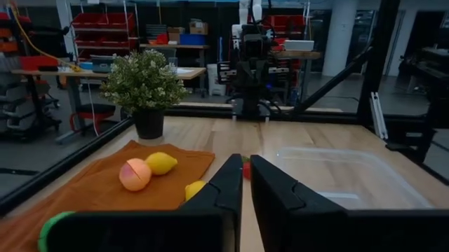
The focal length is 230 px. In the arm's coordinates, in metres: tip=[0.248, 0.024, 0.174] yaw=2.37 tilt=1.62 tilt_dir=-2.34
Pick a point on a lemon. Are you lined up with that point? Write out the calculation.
Lemon: at (161, 162)
Where the gripper would land if lowered straight down: below the picture
Error right in the picture ~ -0.127 m
Error up in the picture ~ 0.288 m
Picture right, in the arm's axes = (cos(yaw), sin(yaw)) = (cos(2.37), sin(2.37)) = (-0.717, 0.697)
Picture up, in the arm's axes = (-sin(yaw), cos(yaw)) = (-0.697, -0.717)
Move = error right * picture right + error up * picture up = -0.127 * (-0.717, 0.697) + 0.288 * (-0.697, -0.717) = (-0.110, -0.295) m
New position = tip + move = (0.248, 0.024) + (-0.110, -0.295) = (0.138, -0.271) m
Distance to move = sqrt((-0.110)**2 + (-0.295)**2) = 0.315 m
Lined up (within 0.02 m)? 0.315 >= 0.02, so no
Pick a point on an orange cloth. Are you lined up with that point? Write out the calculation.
Orange cloth: at (94, 192)
Where the gripper would land if lowered straight down: below the picture
Error right in the picture ~ -0.216 m
Error up in the picture ~ 0.215 m
Picture right, in the arm's axes = (cos(yaw), sin(yaw)) = (cos(2.37), sin(2.37)) = (-0.717, 0.697)
Picture up, in the arm's axes = (-sin(yaw), cos(yaw)) = (-0.697, -0.717)
Move = error right * picture right + error up * picture up = -0.216 * (-0.717, 0.697) + 0.215 * (-0.697, -0.717) = (0.005, -0.305) m
New position = tip + move = (0.248, 0.024) + (0.005, -0.305) = (0.253, -0.281) m
Distance to move = sqrt(0.005**2 + (-0.305)**2) = 0.305 m
Lined up (within 0.02 m)? 0.305 >= 0.02, so no
